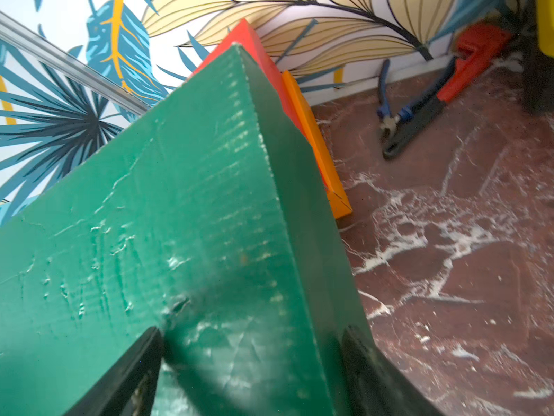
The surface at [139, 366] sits 7.2 centimeters from the camera.
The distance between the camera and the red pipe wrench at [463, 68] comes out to 38.8 centimeters.
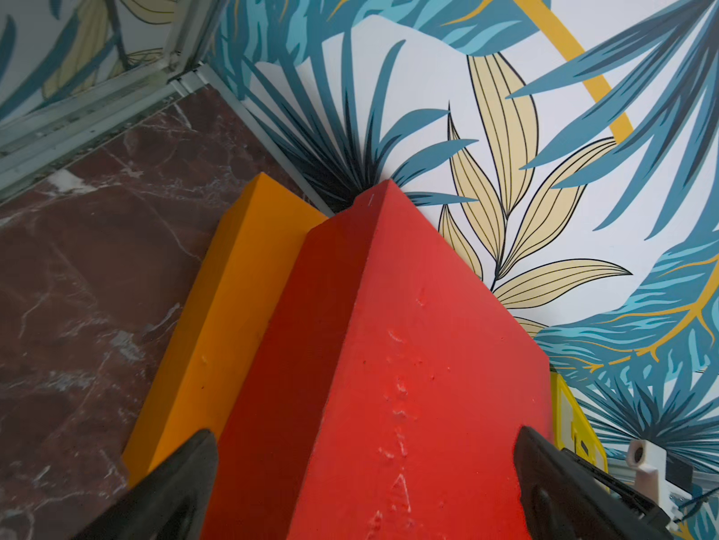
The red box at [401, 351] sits 21.1 centimeters from the camera.
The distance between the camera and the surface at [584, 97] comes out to 30.3 centimeters.
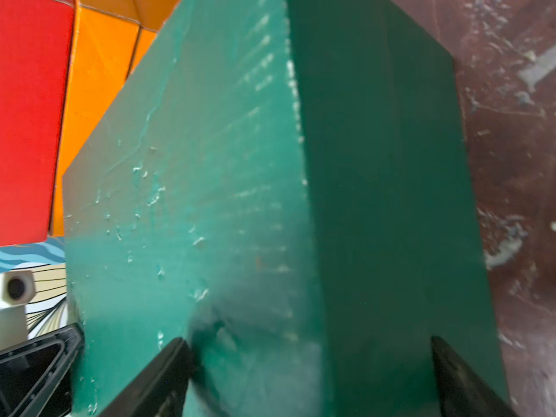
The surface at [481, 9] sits 12.2 centimeters from the camera.
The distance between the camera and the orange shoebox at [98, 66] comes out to 25.1 centimeters.
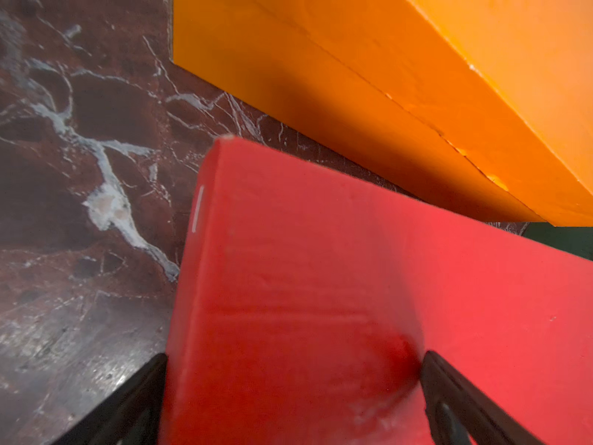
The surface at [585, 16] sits 15.7 centimeters from the camera.
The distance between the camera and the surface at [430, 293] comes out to 9.8 centimeters.
